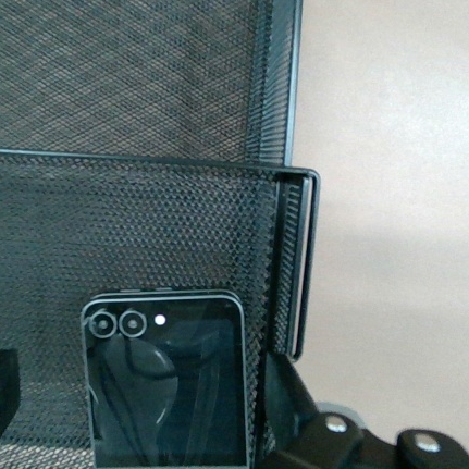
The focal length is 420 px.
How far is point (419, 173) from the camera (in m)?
0.314
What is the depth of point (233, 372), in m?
0.184
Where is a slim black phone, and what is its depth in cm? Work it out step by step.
Pixel: (163, 349)
Endpoints: (87, 383), (245, 378)
Size in pixels = √((245 - 87)² + (383 - 378)²) = 158 px
Real size ≈ 7.0 cm
Depth = focal length · real size / size in pixels = 420 · 7.0 / 158 = 18.6 cm
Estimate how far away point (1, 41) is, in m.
0.302
